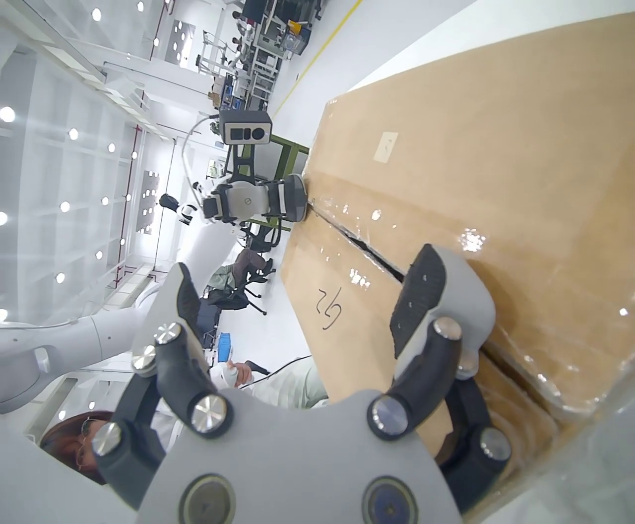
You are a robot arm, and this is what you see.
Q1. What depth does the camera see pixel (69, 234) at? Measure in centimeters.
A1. Its depth is about 458.4 centimeters.

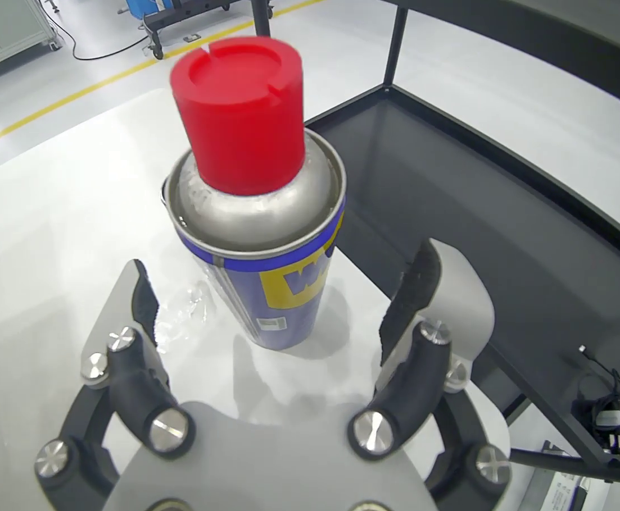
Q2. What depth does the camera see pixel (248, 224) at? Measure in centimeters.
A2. Its depth is about 7.8 centimeters.

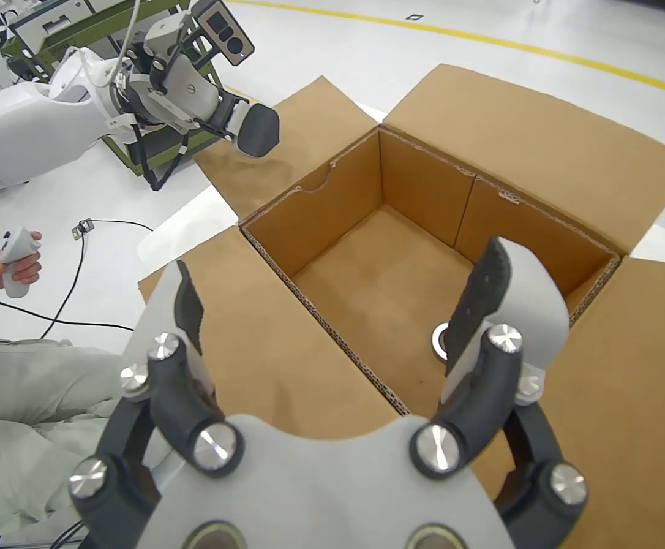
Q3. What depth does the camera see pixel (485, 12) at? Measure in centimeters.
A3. Its depth is about 211.5 centimeters.

